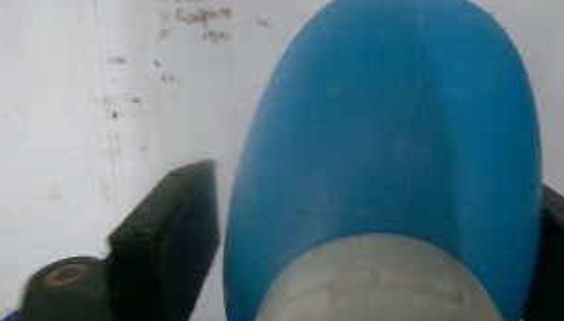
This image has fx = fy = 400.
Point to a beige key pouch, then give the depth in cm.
I don't see a beige key pouch.
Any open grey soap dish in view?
no
